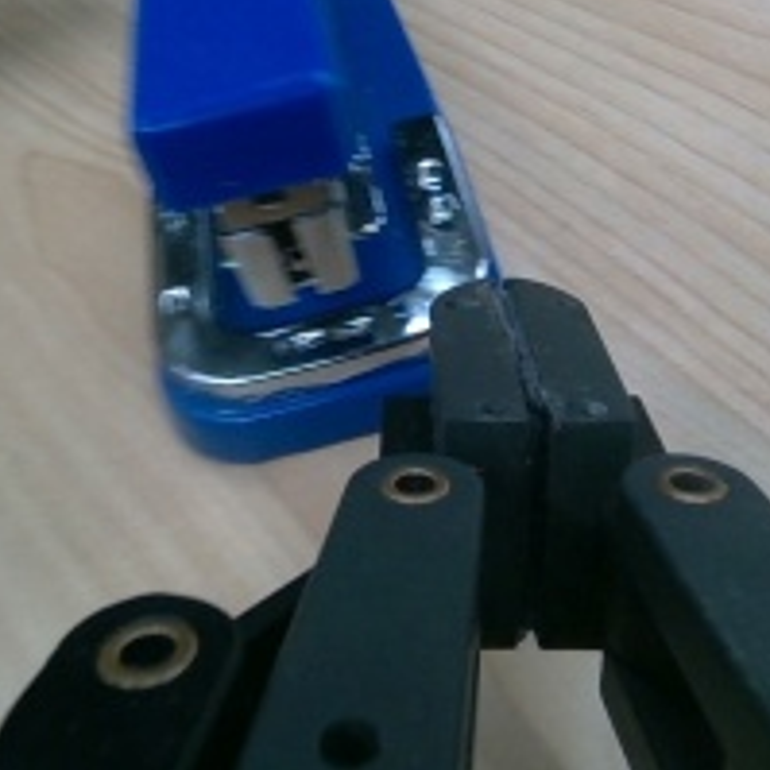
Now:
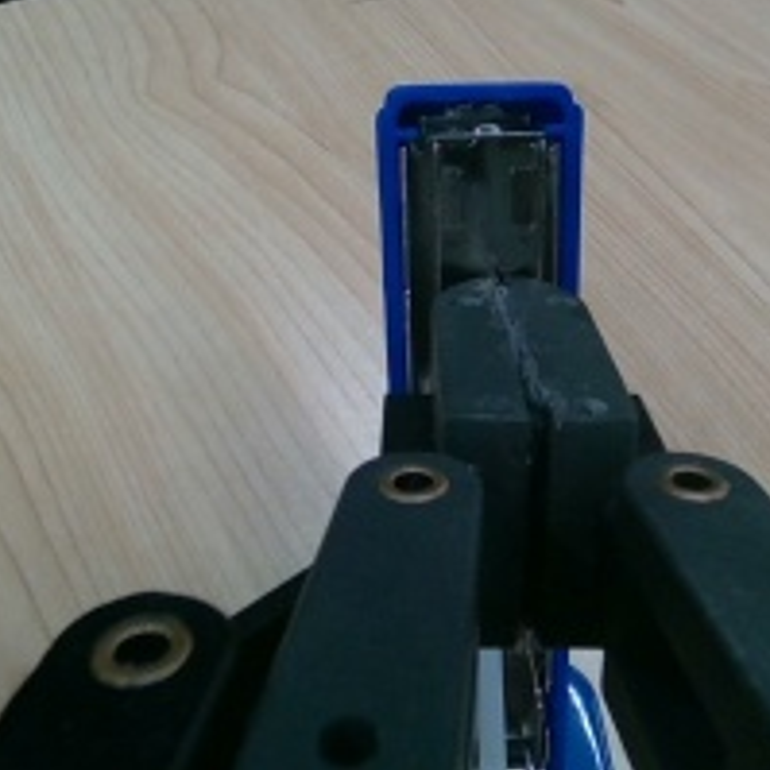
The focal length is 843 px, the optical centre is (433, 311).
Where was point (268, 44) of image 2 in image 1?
out of view
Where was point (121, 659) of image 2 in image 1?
on the gripper
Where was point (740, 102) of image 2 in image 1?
out of view
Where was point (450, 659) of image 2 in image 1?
on the gripper
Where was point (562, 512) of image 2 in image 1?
on the gripper
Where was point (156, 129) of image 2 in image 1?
out of view
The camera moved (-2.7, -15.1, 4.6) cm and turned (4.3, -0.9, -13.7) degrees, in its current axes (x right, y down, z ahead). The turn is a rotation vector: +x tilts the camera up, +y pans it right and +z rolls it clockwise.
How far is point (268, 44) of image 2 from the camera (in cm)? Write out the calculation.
In image 1: out of view, so can't triangulate
Estimated depth ≈ 31.5 cm
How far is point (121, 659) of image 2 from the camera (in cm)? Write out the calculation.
In image 1: it moves with the camera, so can't triangulate
Estimated depth ≈ 5.9 cm
